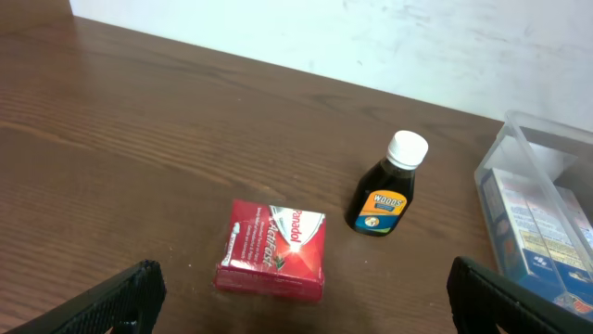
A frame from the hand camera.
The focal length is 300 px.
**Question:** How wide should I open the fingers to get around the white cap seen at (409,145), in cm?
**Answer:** around 2.9 cm

